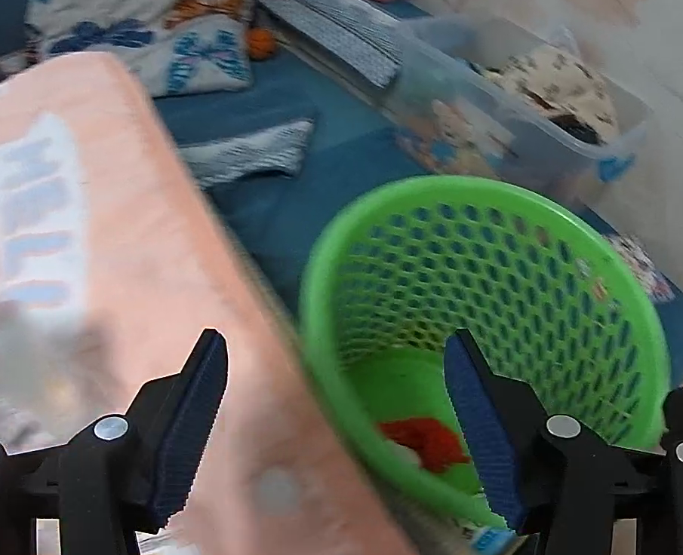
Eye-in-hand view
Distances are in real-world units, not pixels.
Going straight from point (264,379) to point (281,127) covers 0.728 m.
Point (208,191) and point (675,191) sit about 0.853 m from each other.
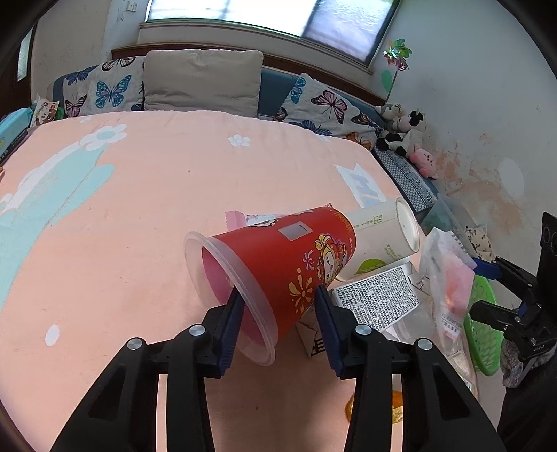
Going straight from point (441,253) to point (350,108) covers 1.141 m.
Point (132,132) and point (299,375) sit about 0.414 m from each other.
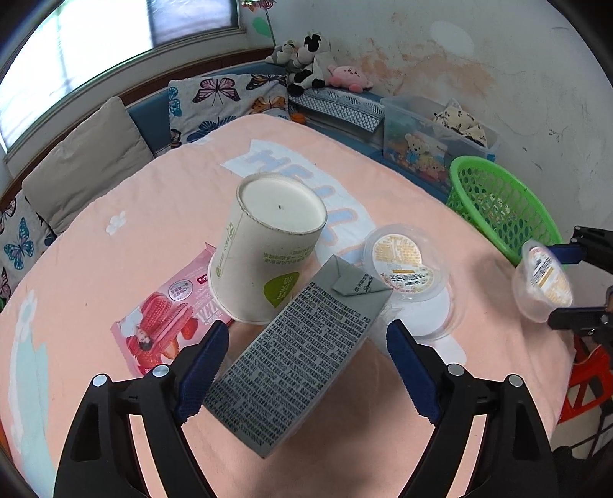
Going straight from point (178,159) to point (356,161) covers 0.286 m.
Point (263,200) and point (354,125) sit about 0.982 m from each other.
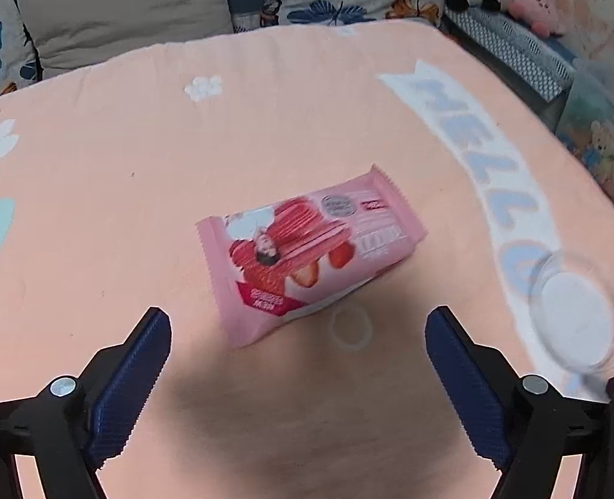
Going straight from point (141,168) to point (481,165) covers 0.277 m.
Point (188,177) and point (308,29) sit about 0.288 m from each other.
